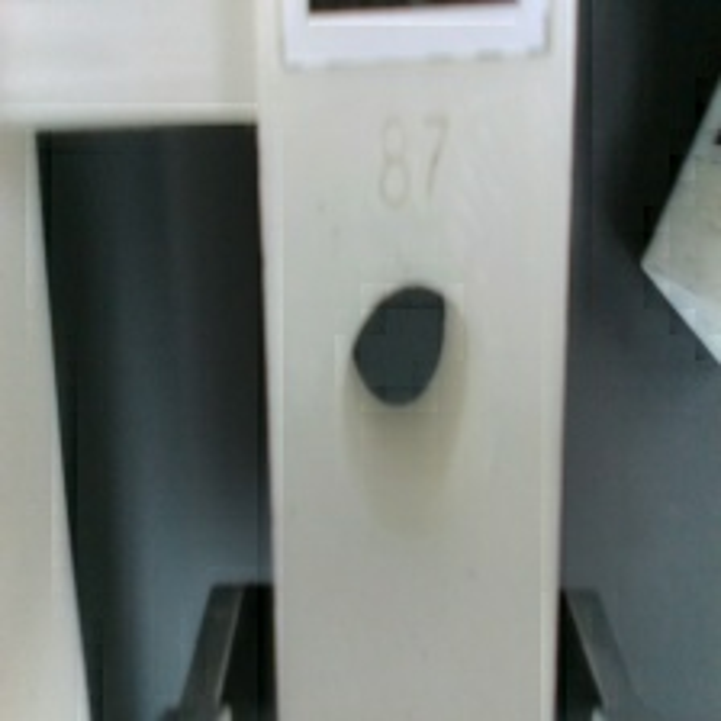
### depth from camera for the spot at pixel (642, 400)
5.0 inches

### depth from camera for the spot at pixel (143, 291)
4.9 inches

### depth from camera for the spot at pixel (700, 342)
4.9 inches

### depth from camera for the spot at pixel (683, 40)
4.6 inches

